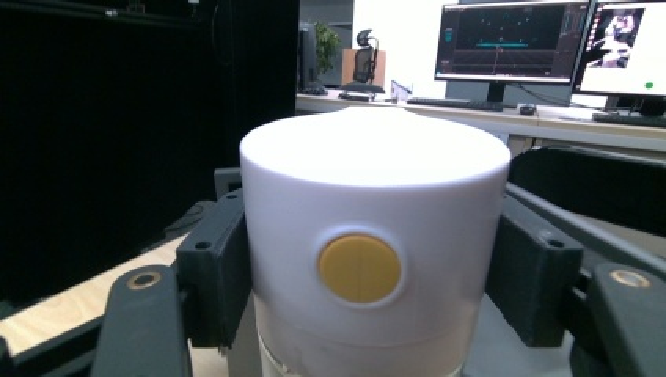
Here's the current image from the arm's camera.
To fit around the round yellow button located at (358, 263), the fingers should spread 1.4 centimeters.
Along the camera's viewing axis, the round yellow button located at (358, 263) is 6.0 centimeters out.
